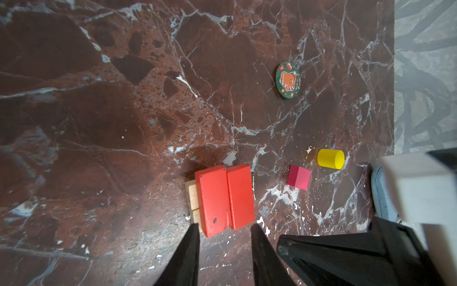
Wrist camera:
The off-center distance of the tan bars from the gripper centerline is 34 mm left.
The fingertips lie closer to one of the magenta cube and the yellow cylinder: the magenta cube.
